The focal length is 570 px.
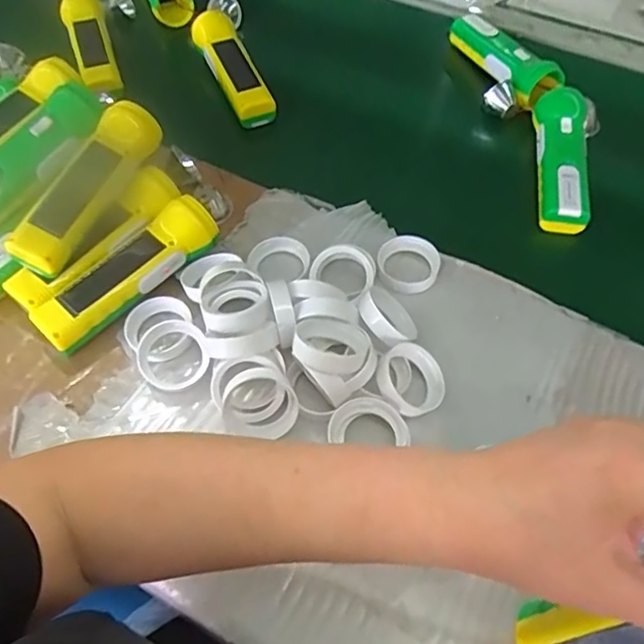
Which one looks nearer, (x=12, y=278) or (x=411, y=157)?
(x=12, y=278)

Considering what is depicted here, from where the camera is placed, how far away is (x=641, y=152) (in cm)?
62.9

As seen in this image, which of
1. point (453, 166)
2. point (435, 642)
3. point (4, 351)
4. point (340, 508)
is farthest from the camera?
point (453, 166)

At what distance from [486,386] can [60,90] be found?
437 millimetres

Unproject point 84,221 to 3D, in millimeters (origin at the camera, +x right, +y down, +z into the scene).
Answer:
(-192, -81, 459)

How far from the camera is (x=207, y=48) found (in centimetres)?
66.5

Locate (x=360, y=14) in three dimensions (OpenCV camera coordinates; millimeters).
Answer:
(52, -418, 776)

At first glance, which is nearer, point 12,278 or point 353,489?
point 353,489

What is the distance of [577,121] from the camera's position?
1.875 ft

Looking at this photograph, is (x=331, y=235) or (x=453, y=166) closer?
(x=331, y=235)

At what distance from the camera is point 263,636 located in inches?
13.76

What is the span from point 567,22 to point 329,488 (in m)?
0.763

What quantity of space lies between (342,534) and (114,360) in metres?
0.274

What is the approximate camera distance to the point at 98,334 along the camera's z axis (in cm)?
46.3

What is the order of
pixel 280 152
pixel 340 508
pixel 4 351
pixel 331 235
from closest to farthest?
1. pixel 340 508
2. pixel 4 351
3. pixel 331 235
4. pixel 280 152

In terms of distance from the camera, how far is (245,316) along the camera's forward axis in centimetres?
42.2

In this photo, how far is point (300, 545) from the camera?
257 millimetres

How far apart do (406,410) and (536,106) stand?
394 mm

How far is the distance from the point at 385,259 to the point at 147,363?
0.725 ft

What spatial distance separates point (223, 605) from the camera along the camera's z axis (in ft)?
1.178

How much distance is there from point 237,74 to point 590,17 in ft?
1.612

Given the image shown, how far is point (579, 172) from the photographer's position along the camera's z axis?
54.4cm

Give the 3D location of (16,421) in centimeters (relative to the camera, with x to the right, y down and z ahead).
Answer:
(-22.4, 7.3, 41.7)
